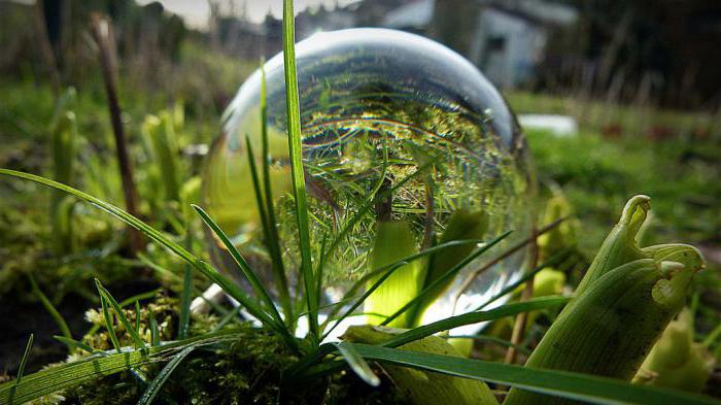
Estimate the camera's range to the green leaf at <269, 205>.
1. 15 centimeters
2. 23 centimeters
3. 10 centimeters
1
Say the depth of the green grass blade at <431, 331>.
1. 1 centimeter
2. 3 centimeters
3. 14 centimeters
4. 6 centimeters
3
How far does the green leaf at <269, 205> extend at its longest?
1. 6 centimeters
2. 9 centimeters
1
